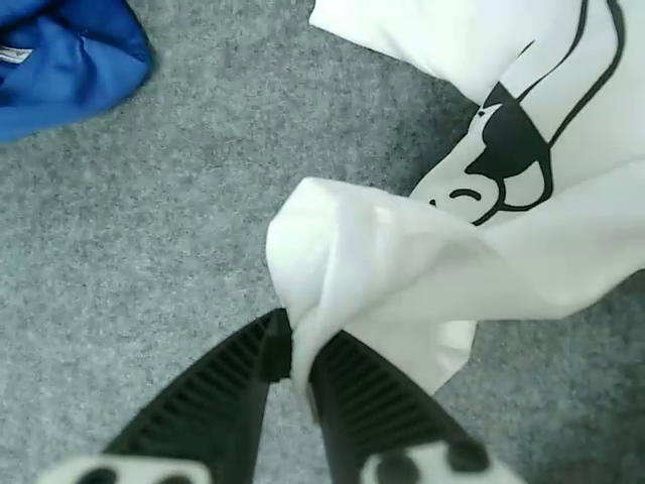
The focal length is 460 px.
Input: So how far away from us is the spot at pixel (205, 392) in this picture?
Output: The camera sees the spot at pixel (205, 392) at a depth of 3.8 inches.
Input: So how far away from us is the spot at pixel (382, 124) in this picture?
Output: The camera sees the spot at pixel (382, 124) at a depth of 7.3 inches.
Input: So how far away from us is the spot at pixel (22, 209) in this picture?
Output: The camera sees the spot at pixel (22, 209) at a depth of 8.4 inches.
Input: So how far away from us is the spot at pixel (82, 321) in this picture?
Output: The camera sees the spot at pixel (82, 321) at a depth of 8.6 inches.
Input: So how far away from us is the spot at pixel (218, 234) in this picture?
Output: The camera sees the spot at pixel (218, 234) at a depth of 7.9 inches.
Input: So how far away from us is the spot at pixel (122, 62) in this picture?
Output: The camera sees the spot at pixel (122, 62) at a depth of 7.6 inches.
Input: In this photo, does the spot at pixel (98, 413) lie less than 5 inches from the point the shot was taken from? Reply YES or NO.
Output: NO
